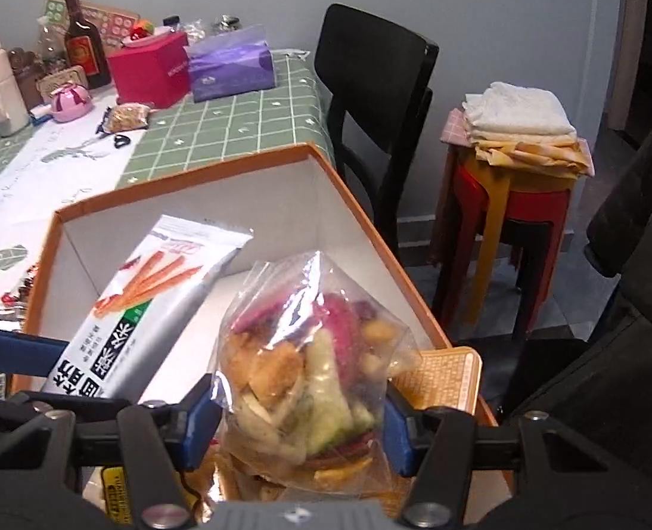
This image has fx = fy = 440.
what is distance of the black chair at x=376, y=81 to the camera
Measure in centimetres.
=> Around 63.7cm
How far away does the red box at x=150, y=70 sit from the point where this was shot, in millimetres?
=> Around 691mm
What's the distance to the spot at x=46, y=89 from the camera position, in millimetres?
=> Around 863mm
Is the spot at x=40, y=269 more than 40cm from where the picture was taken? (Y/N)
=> N
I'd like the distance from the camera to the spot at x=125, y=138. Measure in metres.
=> Around 0.649m
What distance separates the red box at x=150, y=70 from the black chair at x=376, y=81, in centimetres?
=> Around 39.3cm
